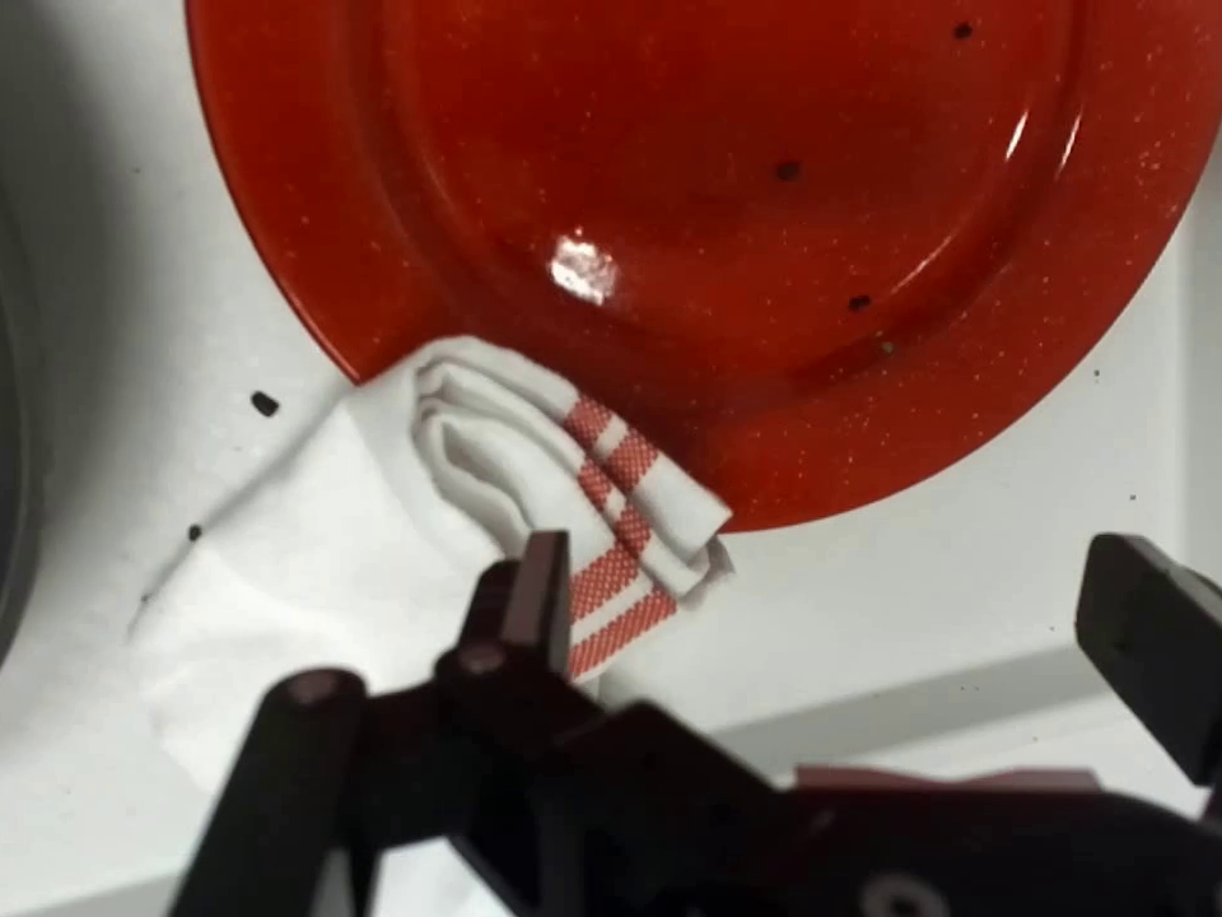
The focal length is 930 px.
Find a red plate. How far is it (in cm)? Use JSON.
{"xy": [806, 214], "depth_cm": 25.9}
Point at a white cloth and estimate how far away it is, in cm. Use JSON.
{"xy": [461, 456], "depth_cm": 24.4}
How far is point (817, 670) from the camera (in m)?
0.324
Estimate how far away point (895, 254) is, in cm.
26.8
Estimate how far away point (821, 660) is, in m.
0.323
